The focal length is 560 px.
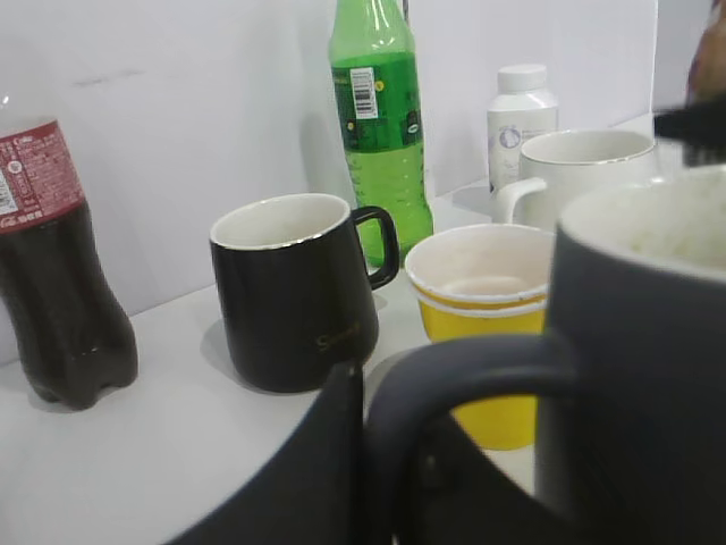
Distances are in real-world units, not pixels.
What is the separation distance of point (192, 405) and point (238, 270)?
86mm

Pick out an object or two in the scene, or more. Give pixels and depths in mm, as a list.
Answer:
- black mug [297, 290]: 285 mm

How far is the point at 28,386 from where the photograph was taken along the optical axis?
35.6 cm

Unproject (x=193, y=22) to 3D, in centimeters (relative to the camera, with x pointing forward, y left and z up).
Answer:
(40.1, 12.1, 16.4)

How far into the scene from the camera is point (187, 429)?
296mm

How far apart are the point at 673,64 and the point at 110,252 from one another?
2.438 ft

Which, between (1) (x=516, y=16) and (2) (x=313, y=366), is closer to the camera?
(2) (x=313, y=366)

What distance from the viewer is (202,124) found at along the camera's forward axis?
0.423 meters

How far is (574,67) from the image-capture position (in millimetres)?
658

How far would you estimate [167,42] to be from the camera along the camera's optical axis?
39.4 centimetres

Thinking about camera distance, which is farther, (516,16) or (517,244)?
(516,16)

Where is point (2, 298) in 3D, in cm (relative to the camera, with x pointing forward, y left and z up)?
(30.6, 19.6, -2.4)

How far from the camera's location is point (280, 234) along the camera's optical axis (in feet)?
1.135

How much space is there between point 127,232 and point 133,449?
0.179m

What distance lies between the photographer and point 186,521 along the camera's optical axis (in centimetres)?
24.2

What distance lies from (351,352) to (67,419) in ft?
0.542

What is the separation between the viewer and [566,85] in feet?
2.160

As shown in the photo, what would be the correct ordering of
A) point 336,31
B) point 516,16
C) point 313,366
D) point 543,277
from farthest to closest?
point 516,16 → point 336,31 → point 313,366 → point 543,277
